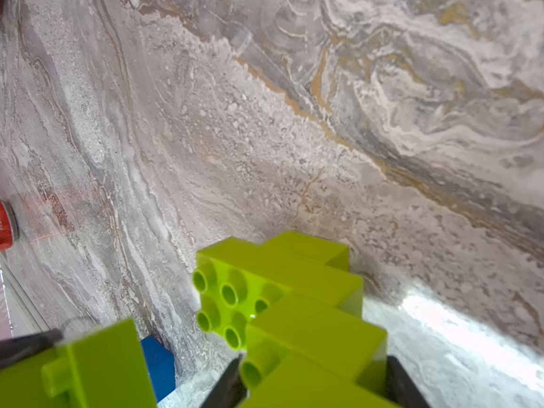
Q: Is the green lego seen at (47, 407) inside 4.3 cm of the manipulator's finger tips? Answer yes or no.
A: no
Q: Do you know how far the fingertips are from the lime green brick seen at (304, 327)? Answer in cm.
A: about 2 cm
